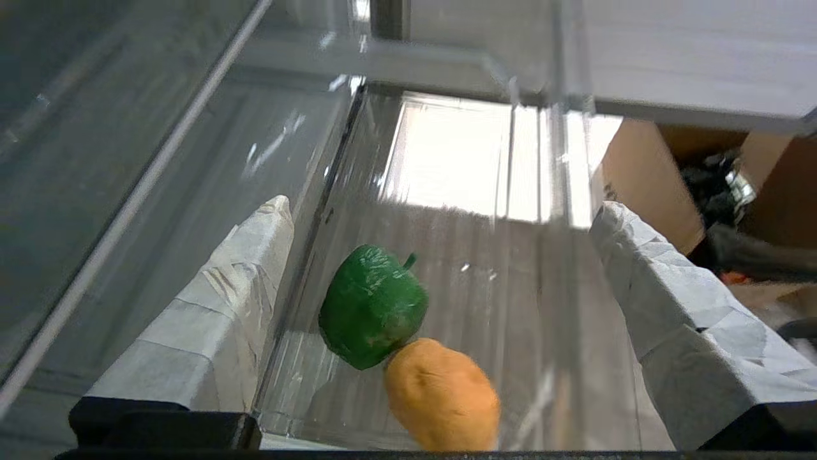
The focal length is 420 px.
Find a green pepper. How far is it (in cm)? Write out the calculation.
Location: (375, 302)
Edges: (347, 362), (396, 259)
Apparent size = √((396 − 347)² + (362 − 259)²) = 114 px
Real size ≈ 8.9 cm
Distance from the camera = focal length × real size / apparent size = 420 × 8.9 / 114 = 32.8 cm
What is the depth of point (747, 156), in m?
1.059
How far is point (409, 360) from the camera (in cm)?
30.6
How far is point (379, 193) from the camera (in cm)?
45.8
